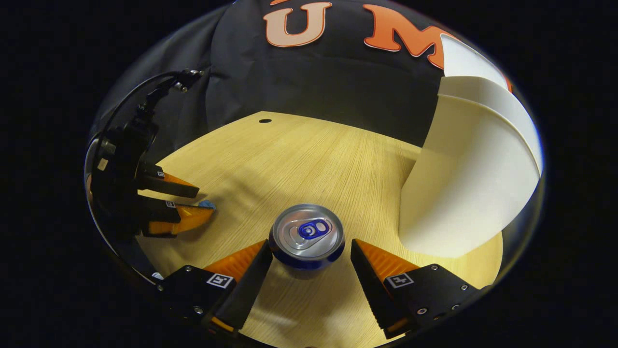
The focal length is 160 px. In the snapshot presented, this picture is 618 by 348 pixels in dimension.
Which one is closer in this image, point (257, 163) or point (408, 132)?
point (257, 163)

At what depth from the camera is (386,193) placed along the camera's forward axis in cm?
25.7

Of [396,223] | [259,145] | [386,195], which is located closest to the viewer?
[396,223]

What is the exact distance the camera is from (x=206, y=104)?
0.511m

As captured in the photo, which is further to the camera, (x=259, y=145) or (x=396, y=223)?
(x=259, y=145)

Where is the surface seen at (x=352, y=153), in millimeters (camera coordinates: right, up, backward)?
(103, 68, -366)

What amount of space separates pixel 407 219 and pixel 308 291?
162mm

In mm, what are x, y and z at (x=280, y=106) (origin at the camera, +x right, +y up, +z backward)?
(-118, 327, -557)

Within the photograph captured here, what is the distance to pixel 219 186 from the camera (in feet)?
0.784

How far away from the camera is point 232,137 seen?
0.398 meters

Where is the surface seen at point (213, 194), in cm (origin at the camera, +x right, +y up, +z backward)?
(-16.2, -3.1, -22.3)

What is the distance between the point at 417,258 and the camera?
0.504 feet

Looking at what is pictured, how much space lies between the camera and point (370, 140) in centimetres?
43.8

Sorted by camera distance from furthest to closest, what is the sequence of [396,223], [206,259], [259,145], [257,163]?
[259,145] → [257,163] → [396,223] → [206,259]

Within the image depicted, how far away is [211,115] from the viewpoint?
21.73 inches

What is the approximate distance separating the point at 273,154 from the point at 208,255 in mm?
260

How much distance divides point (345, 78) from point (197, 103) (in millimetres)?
589

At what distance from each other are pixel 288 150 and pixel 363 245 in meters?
0.290

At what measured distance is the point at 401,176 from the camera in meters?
0.301

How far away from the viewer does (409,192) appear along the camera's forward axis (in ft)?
0.695

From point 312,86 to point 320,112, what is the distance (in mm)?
116

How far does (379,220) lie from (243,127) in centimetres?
48.8

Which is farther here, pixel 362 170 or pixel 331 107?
pixel 331 107
